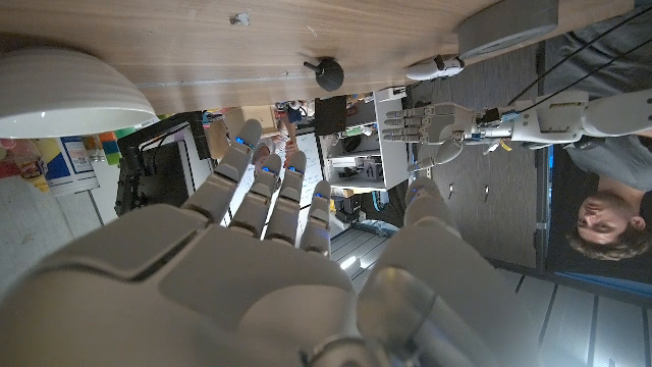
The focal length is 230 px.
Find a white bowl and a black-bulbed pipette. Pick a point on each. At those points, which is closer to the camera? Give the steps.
White bowl: at (70, 97), depth ≈ 20.1 cm
Black-bulbed pipette: at (328, 74), depth ≈ 43.0 cm
Comparison: 20.1 < 43.0
Closer: white bowl
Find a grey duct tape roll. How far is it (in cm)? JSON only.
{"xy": [506, 24], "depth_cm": 35.7}
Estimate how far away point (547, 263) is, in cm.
194.4
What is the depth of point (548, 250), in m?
1.917
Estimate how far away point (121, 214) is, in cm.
83.8
